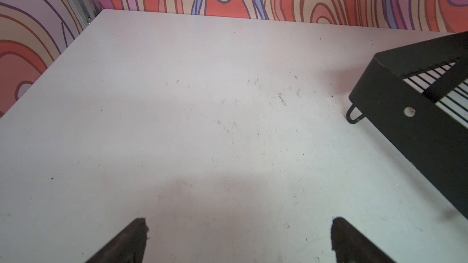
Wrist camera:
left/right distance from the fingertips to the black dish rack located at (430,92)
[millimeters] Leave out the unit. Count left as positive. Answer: -155
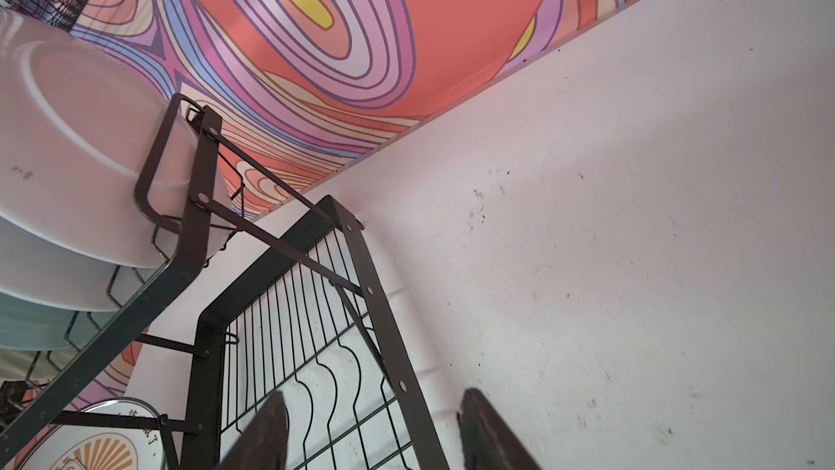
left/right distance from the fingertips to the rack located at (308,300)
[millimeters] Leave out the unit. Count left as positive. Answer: 74
